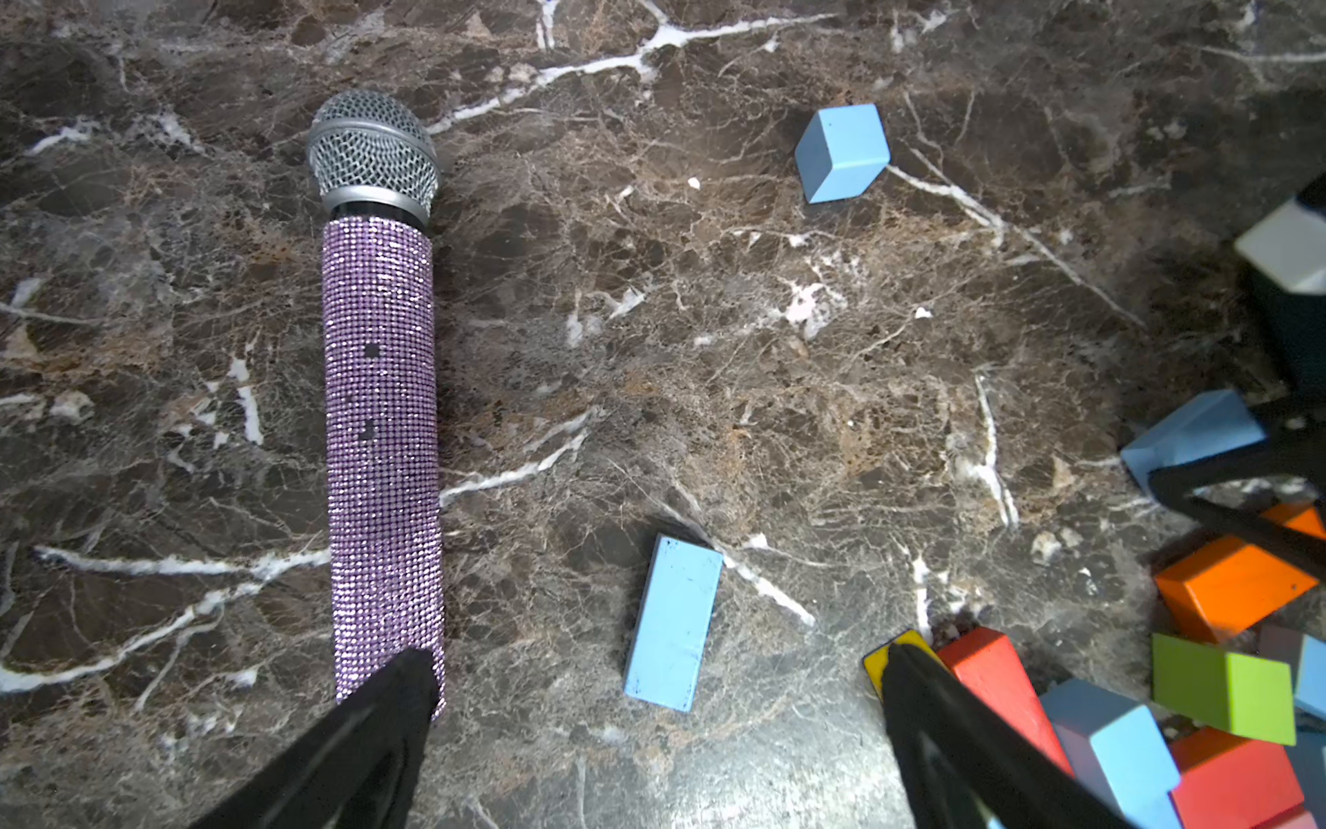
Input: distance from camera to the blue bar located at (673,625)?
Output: 19.3 centimeters
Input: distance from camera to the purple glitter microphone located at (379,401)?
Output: 17.3 centimeters
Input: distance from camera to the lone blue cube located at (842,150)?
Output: 22.2 centimeters
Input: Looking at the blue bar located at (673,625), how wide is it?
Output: 2.9 centimeters
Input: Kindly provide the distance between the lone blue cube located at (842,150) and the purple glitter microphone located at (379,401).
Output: 22.8 centimeters
